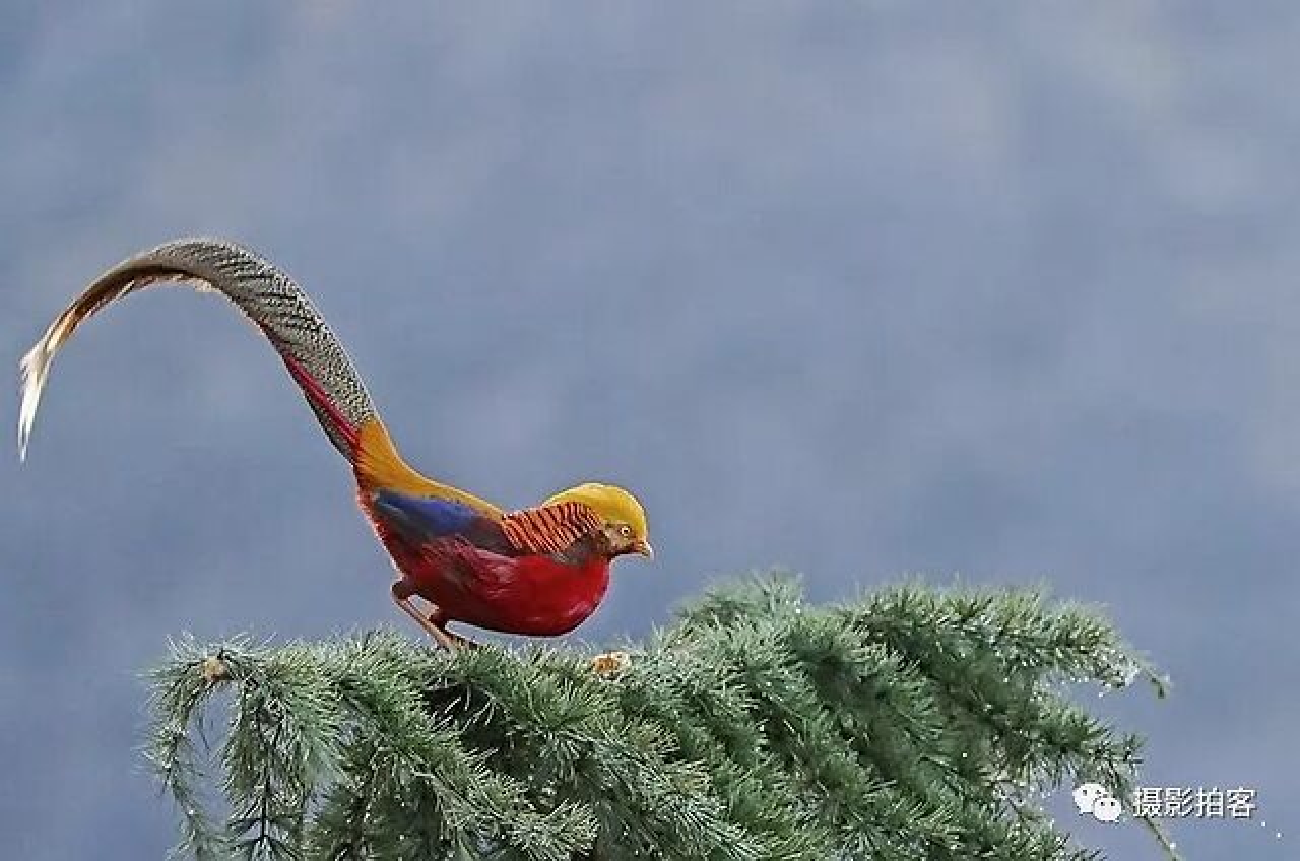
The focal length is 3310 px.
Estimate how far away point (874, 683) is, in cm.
396.9
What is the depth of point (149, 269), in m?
3.790
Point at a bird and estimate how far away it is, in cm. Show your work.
Pixel: (391, 494)
Edges: (110, 269), (598, 604)
Size in pixels = sqrt((598 - 110)^2 + (604 - 269)^2) = 592 px
Physical size ≈ 67.0 cm
Distance from the camera = focal length * physical size / size in pixels = 3310 * 67.0 / 592 = 374.6 cm
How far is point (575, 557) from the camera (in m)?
3.788
